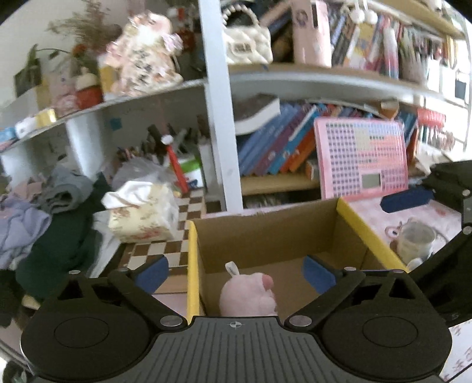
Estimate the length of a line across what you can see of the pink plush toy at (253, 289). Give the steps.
Physical span ≈ 6.3 cm
Endpoints: (221, 289), (271, 289)
Span in the image = 271 - 221 = 50 px
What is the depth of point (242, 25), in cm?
36.3
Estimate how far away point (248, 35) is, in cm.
35.7
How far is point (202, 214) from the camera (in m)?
0.472
